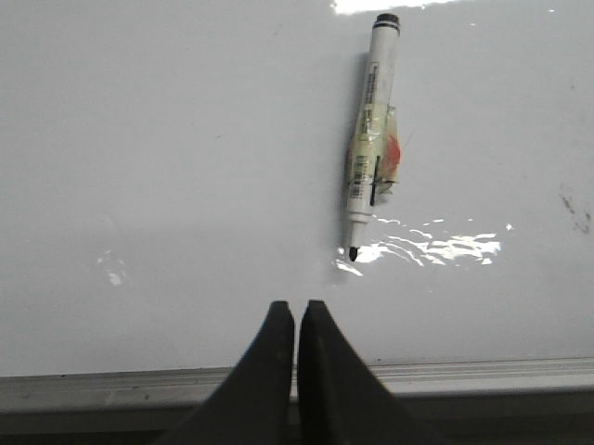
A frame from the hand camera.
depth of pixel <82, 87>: 27.2 cm
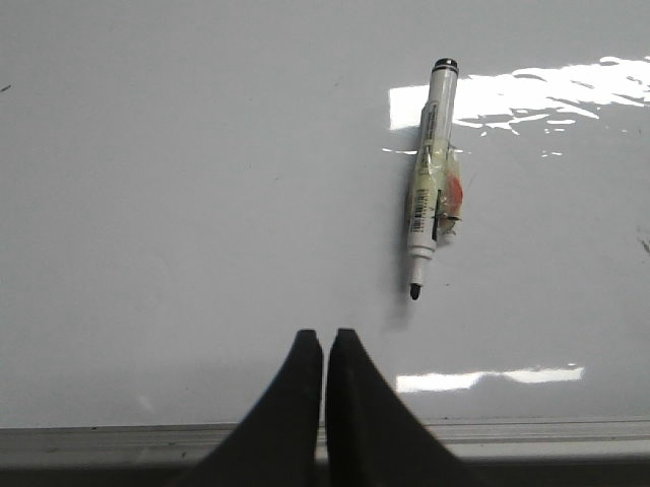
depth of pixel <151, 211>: 28.6 cm
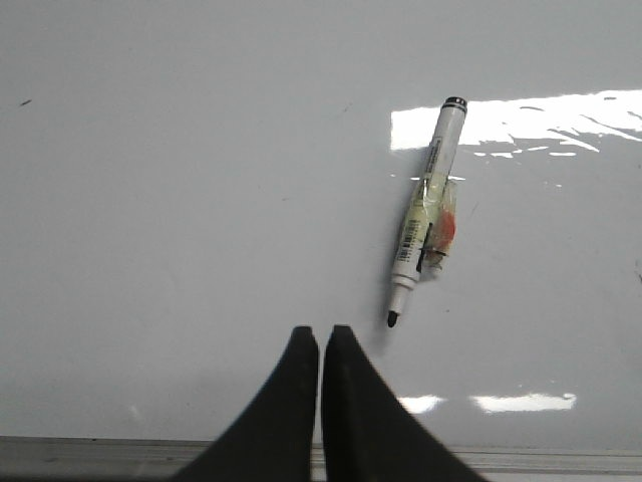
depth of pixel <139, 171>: 30.9 cm
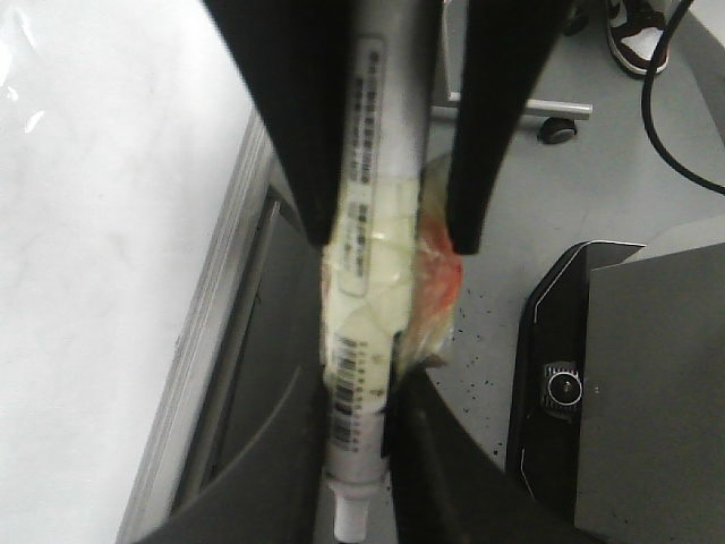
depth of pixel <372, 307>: 9.2 cm
